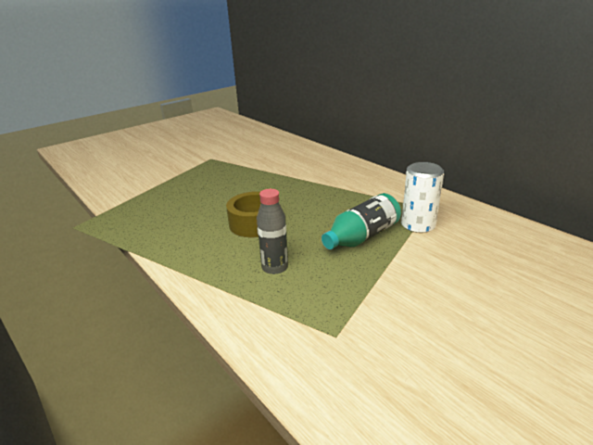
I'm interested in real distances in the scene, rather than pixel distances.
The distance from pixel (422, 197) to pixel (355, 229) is 0.142m.
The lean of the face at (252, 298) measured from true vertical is 89°.
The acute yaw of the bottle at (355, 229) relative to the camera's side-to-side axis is 42°.
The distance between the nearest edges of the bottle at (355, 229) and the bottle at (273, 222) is 0.066m.
